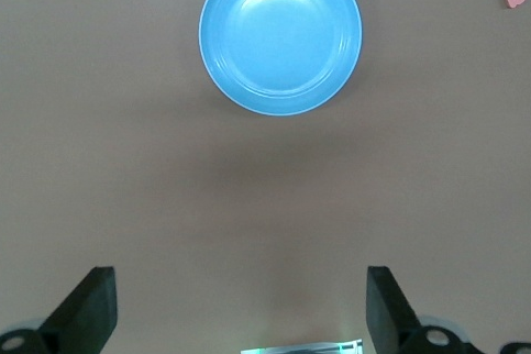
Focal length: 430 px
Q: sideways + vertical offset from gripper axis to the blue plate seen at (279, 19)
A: right: 22 millimeters, up: 148 millimeters
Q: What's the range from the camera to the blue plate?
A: 529 millimeters
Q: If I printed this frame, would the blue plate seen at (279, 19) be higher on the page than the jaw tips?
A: yes
